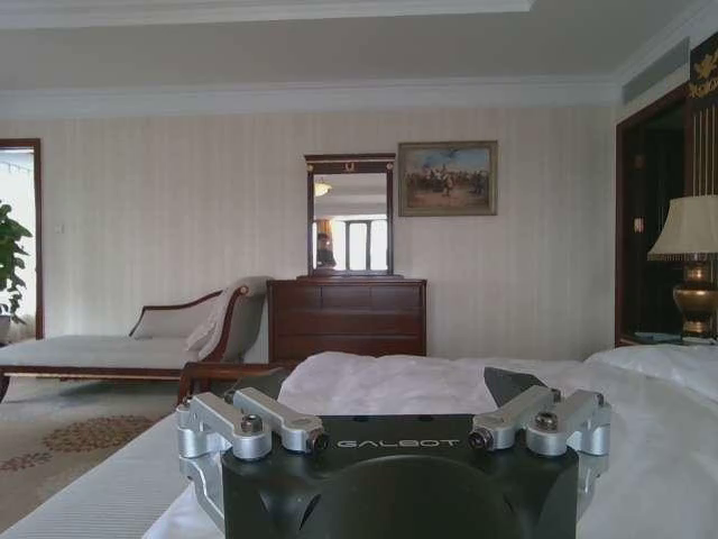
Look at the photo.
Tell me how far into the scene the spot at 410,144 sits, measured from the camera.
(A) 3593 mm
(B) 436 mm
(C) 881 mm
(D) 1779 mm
A
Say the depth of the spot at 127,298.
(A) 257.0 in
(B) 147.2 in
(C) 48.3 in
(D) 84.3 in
B
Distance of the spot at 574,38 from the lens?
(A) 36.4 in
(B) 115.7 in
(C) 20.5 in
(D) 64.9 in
B
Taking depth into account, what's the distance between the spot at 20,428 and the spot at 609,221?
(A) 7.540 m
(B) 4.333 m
B
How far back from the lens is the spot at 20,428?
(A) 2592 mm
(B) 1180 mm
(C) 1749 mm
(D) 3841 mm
A
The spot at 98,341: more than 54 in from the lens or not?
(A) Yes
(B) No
A
